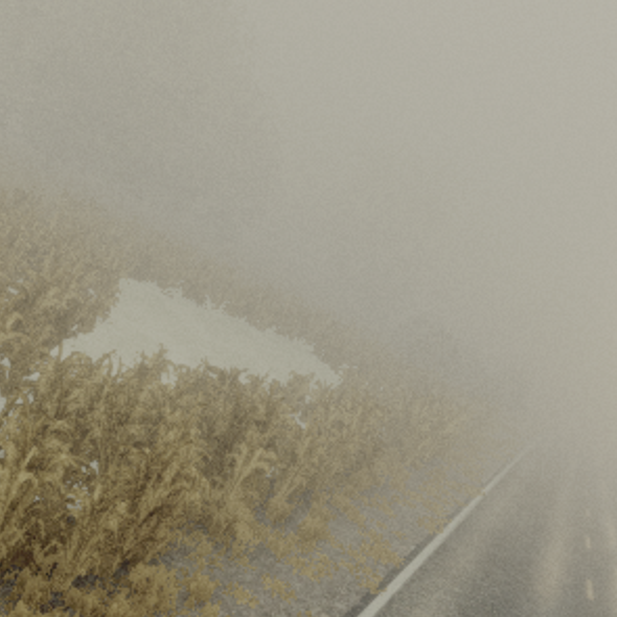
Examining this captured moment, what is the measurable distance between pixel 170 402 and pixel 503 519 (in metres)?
12.2

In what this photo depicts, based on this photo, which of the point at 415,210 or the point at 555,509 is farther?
the point at 415,210

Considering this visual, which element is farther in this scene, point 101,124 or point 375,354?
point 101,124

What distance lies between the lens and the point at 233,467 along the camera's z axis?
10468 millimetres

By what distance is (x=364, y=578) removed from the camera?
11117mm

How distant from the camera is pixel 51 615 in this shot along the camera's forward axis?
6134 millimetres

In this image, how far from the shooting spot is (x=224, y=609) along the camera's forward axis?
8.14m

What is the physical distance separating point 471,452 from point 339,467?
13673 millimetres

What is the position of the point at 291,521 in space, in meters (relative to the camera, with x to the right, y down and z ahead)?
(-0.31, 3.99, 11.90)

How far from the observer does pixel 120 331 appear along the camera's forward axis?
21.1 m

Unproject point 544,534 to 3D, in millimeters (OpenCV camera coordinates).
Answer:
(7245, 7028, 19982)

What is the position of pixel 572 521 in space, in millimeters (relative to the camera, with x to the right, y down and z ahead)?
(9663, 7953, 24004)

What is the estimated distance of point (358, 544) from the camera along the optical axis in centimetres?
1247

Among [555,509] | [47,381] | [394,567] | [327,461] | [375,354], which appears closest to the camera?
[47,381]

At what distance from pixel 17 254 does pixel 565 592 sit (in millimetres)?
15831

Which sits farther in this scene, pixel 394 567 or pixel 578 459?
pixel 578 459

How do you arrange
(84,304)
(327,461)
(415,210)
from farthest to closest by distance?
(415,210) → (84,304) → (327,461)

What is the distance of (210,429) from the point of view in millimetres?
11952

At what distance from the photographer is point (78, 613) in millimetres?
6204
